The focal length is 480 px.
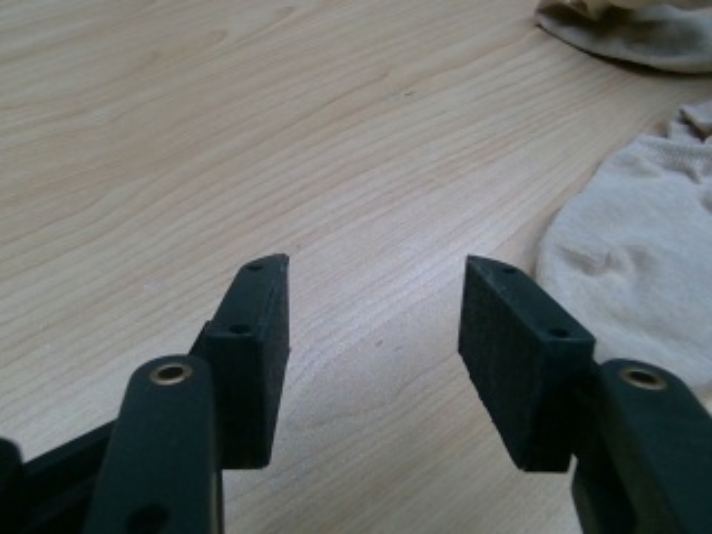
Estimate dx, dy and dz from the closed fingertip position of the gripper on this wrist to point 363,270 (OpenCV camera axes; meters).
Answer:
(-0.001, -0.006, 0.070)

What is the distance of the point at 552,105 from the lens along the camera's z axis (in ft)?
0.824

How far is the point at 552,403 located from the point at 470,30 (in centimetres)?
27.6

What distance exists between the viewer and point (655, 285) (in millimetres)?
183

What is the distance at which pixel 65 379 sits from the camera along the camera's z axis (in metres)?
0.152

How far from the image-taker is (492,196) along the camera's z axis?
0.210 metres

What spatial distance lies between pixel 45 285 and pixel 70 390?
4.7cm

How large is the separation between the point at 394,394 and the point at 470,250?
0.068 m

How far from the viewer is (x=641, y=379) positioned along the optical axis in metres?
0.071

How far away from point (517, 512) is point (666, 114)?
215mm

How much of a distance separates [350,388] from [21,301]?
0.405 ft

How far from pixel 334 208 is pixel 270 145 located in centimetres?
4.9

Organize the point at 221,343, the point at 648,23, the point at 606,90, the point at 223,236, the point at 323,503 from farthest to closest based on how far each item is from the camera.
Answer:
the point at 648,23
the point at 606,90
the point at 223,236
the point at 323,503
the point at 221,343

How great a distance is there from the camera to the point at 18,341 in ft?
0.521

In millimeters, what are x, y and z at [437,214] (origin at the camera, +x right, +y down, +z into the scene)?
(33, -22, 203)

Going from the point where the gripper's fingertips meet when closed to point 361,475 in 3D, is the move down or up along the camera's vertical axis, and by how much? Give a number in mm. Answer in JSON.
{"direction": "down", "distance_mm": 53}

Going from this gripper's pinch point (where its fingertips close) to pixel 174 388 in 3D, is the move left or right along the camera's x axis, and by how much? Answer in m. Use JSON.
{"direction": "left", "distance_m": 0.028}

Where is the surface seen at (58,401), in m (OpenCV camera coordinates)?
(-0.094, 0.043, 0.148)

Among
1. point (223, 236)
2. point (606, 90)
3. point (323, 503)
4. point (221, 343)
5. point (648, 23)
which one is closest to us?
point (221, 343)

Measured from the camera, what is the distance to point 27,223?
190 mm

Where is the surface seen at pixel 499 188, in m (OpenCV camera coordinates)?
(0.062, -0.034, 0.214)

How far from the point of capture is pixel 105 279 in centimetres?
17.6

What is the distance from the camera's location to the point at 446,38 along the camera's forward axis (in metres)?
0.286

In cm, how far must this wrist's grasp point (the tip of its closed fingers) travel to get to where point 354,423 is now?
5.4

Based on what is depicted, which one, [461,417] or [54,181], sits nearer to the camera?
[461,417]

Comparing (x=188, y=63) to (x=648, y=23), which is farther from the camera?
(x=648, y=23)

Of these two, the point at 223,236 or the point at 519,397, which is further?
the point at 223,236
